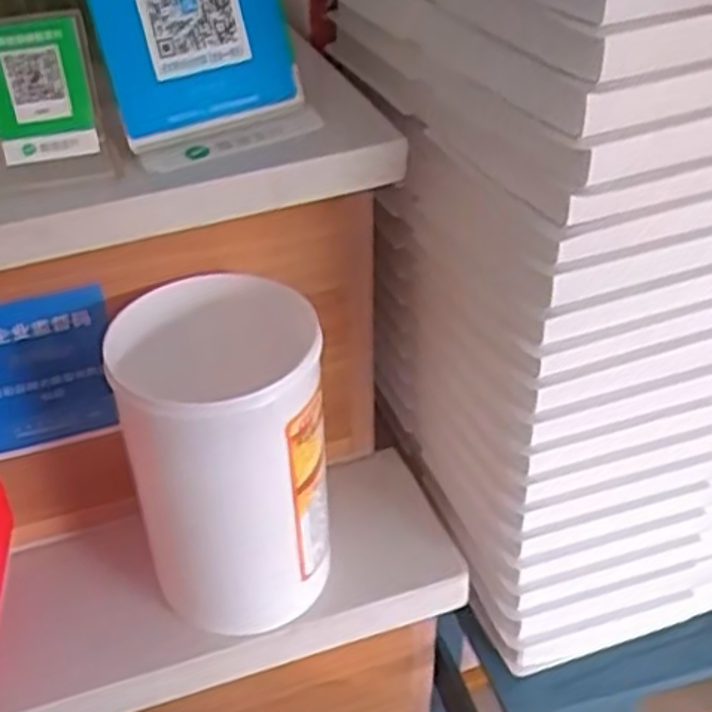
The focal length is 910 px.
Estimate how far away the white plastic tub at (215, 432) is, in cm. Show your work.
Edge pixels: (194, 275), (282, 625)
Real size ≈ 24.2 cm
Size in the image = √((282 - 194)² + (625 - 275)²) = 361 px
Distance from the camera = focal length × real size / size in the image = 910 × 24.2 / 361 = 61.0 cm
